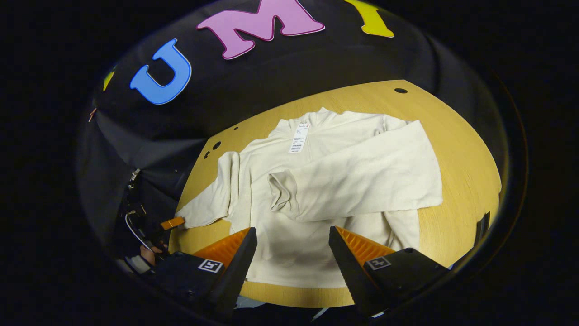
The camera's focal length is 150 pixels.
The Euclidean distance from the cream sweatshirt at pixel <325, 190> to the spot at <272, 185> measures 3.9 inches.
The distance separating the spot at <272, 65> and the spot at <219, 104> is roughly 11.2 inches.
From the spot at <288, 165> to the spot at <226, 95> it is 17.2 inches.
